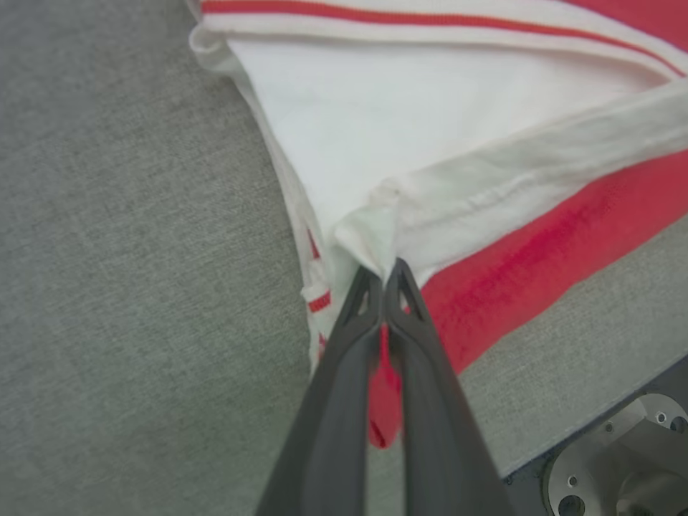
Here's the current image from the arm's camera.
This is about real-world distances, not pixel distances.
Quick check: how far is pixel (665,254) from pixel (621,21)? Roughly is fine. I get 0.09m.
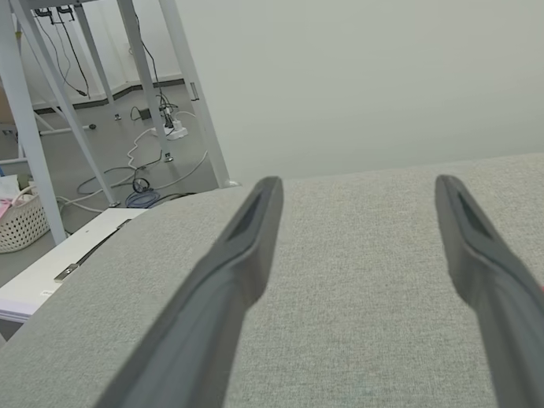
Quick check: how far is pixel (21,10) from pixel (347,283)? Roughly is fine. I get 1.36m.
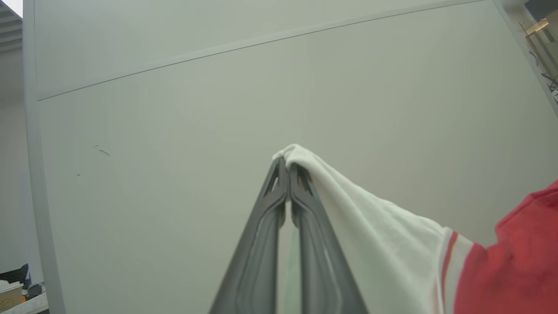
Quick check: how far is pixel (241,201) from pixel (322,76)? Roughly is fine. I get 0.29m.
